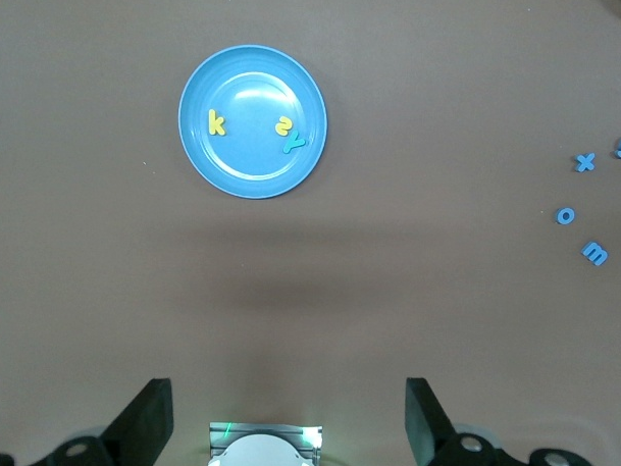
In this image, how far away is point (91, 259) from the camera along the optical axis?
1.970 feet

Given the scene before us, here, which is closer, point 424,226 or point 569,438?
point 424,226

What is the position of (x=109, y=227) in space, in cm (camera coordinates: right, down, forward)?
(-29.9, -0.7, 58.8)

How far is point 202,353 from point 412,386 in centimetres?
55.9

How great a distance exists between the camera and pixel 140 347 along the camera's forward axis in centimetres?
63.9

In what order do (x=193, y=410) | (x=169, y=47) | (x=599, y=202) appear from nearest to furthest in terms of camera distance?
(x=169, y=47), (x=599, y=202), (x=193, y=410)

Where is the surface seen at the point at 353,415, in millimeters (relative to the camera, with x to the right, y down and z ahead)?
(74, 314, 673)

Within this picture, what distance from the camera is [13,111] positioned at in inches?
21.49

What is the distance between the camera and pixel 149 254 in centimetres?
59.8

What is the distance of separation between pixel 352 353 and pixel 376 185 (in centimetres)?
27.6

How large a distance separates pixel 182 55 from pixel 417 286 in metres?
0.47

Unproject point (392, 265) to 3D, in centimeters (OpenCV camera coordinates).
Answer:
(12.5, 5.0, 60.4)

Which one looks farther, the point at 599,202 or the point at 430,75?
the point at 599,202

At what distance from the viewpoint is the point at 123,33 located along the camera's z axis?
1.710 feet

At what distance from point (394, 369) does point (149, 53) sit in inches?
23.53

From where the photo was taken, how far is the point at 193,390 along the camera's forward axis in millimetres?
660

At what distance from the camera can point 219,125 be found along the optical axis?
1.781 ft

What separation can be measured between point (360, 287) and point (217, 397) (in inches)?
12.13

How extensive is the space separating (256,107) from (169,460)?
62.5 cm

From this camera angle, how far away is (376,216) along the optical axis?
0.58 m

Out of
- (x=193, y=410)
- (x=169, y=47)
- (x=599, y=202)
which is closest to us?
(x=169, y=47)

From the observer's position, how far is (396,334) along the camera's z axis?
2.079 feet
